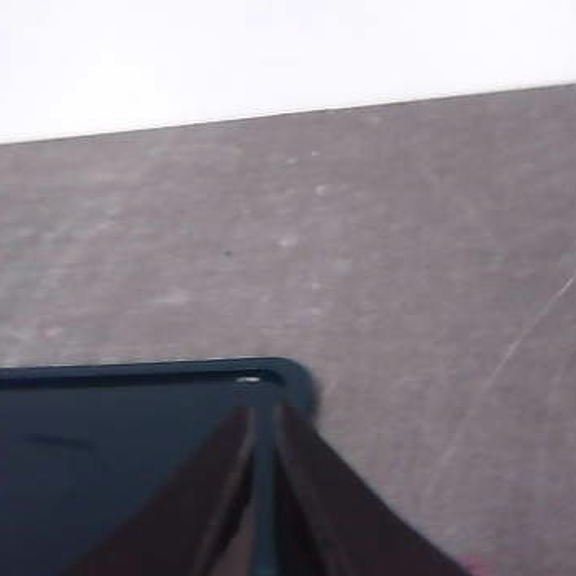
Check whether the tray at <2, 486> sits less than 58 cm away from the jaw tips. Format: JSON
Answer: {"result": true}
